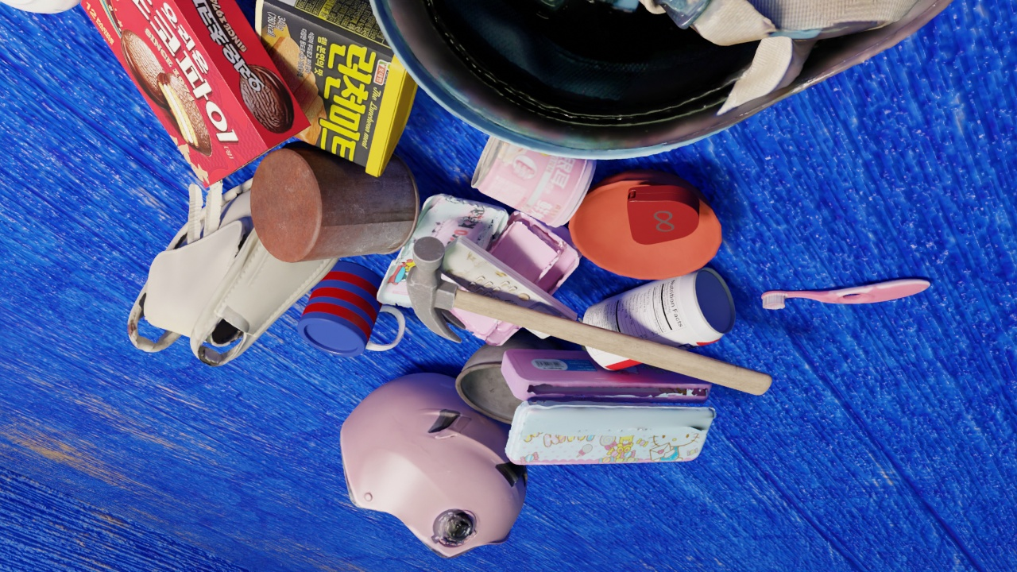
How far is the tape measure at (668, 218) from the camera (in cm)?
54.9
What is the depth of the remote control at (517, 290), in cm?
65.6
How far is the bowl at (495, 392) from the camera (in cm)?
82.9
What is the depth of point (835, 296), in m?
0.63
